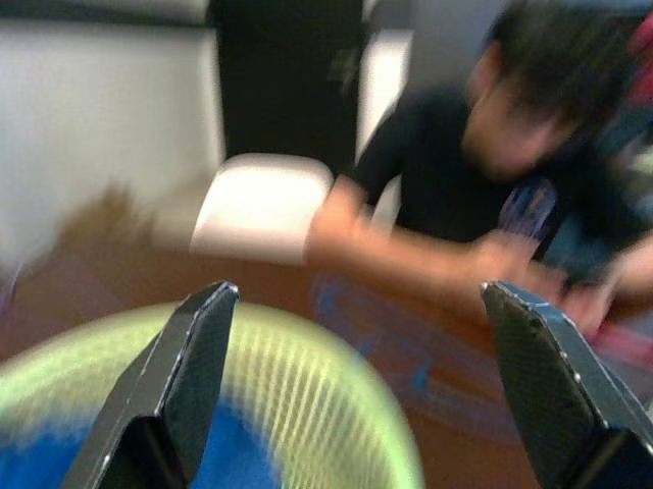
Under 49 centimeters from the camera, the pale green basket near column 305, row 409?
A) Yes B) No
A) Yes
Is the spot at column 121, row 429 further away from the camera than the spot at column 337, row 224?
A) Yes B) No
B) No
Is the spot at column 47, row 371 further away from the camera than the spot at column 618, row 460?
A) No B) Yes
B) Yes
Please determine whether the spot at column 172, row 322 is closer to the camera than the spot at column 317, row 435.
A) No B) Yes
B) Yes
